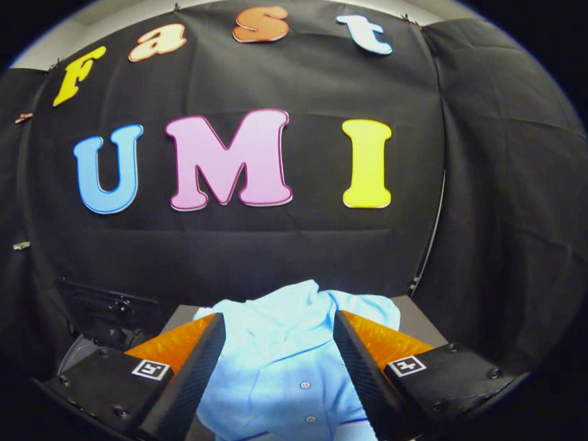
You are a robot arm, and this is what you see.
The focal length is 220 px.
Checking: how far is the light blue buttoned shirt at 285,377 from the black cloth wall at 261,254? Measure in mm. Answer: 488
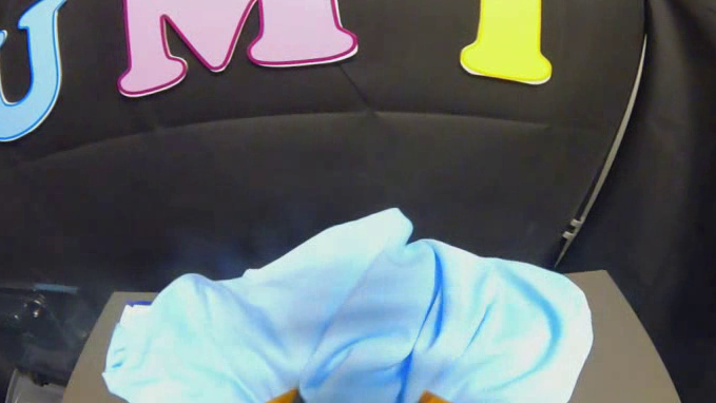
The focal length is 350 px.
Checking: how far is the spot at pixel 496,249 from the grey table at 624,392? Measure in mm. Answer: 553
